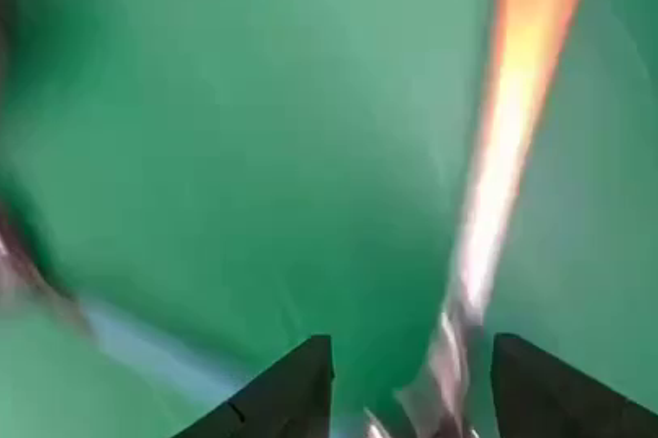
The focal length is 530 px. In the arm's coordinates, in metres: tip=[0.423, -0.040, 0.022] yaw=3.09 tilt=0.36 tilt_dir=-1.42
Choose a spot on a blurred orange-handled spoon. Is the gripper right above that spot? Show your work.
Blurred orange-handled spoon: pixel (473, 249)
Spot straight below the gripper: (405, 345)
Offset right in the picture ≈ 0.016 m
Offset up in the picture ≈ 0.024 m
Picture right, in the arm's axes = (cos(yaw), sin(yaw)) = (cos(3.09), sin(3.09)) = (-0.999, 0.052)
Picture up, in the arm's axes = (-sin(yaw), cos(yaw)) = (-0.052, -0.999)
Move = offset right × picture right + offset up × picture up = 0.016 × (-0.999, 0.052) + 0.024 × (-0.052, -0.999) = (-0.017, -0.023) m
New position = tip + move = (0.423, -0.040) + (-0.017, -0.023) = (0.406, -0.063) m
Distance to move = √((-0.017)² + (-0.023)²) = 0.029 m
Lined up (within 0.02 m)? 0.029 ≥ 0.02, so no
